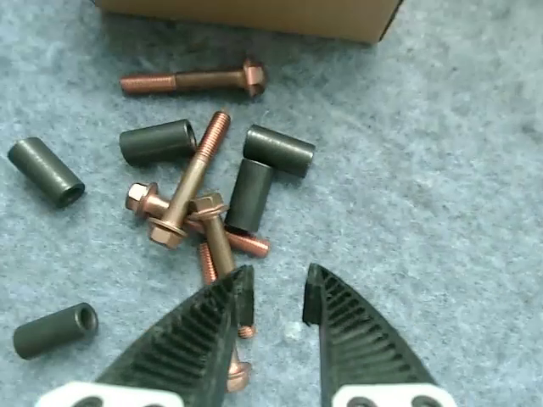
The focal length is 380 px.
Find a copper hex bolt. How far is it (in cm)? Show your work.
Pixel: (249, 78)
Endpoints: (132, 75), (265, 77)
Size in pixels = sqrt((265 - 132)^2 + (77 - 75)^2) = 133 px
Actual size: about 7.0 cm
Depth = focal length * actual size / size in pixels = 380 * 7.0 / 133 = 20.0 cm
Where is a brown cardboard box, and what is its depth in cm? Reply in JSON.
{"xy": [359, 20], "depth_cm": 18.9}
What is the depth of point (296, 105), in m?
0.205
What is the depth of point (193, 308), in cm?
10.3
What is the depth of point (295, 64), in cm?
20.7
